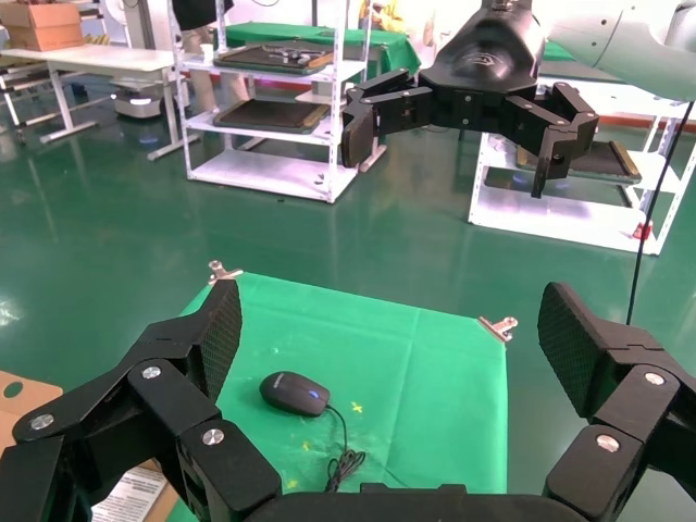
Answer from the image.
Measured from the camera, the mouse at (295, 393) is 25.5in away.
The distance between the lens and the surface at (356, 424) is 25.9in.
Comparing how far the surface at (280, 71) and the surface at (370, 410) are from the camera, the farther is the surface at (280, 71).
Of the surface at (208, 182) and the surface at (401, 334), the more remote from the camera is the surface at (208, 182).
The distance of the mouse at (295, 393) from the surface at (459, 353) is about 11.2in.
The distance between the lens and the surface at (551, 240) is 93.4in.
